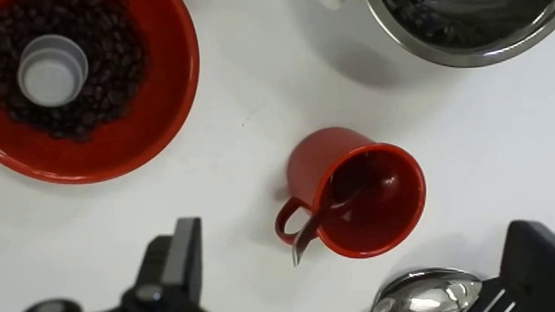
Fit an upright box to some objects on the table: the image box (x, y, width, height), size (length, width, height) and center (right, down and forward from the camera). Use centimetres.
- red mug: [275, 127, 151, 131]; [10.2, 8.8, 8.3]; [5.3, 2.5, 44.7] cm

